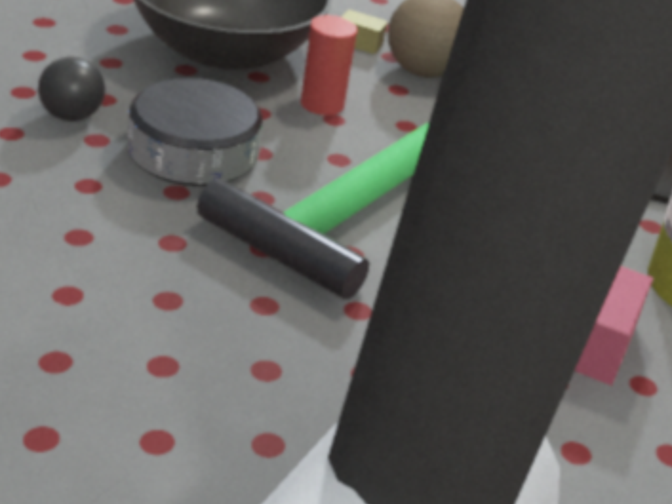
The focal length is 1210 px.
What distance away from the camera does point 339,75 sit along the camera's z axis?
2.794ft

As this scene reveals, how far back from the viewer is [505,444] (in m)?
0.377

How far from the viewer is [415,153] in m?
0.803

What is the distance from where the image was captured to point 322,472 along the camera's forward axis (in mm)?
422

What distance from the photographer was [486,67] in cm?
30.7

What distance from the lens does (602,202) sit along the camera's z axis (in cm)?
31.7

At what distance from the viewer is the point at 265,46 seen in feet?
2.819

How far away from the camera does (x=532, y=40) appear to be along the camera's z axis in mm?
292
